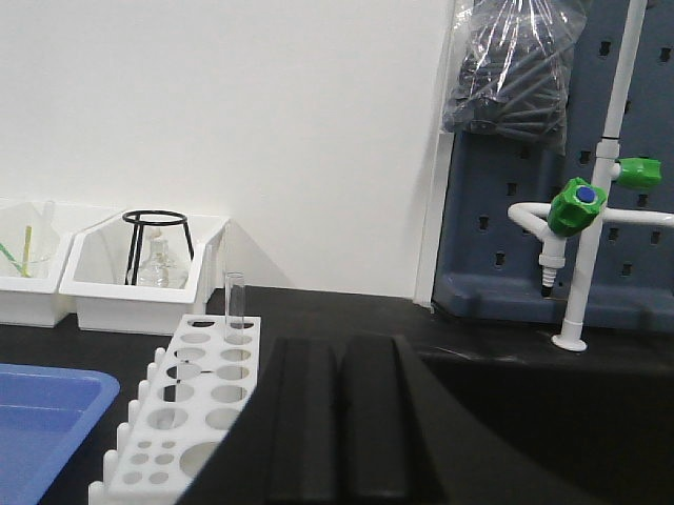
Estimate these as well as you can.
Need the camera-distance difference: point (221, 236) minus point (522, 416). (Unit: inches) 4.7
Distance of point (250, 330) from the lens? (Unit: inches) 17.8
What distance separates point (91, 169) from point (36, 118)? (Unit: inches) 4.2
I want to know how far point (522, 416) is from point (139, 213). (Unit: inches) 23.1
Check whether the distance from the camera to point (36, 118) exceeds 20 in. Yep
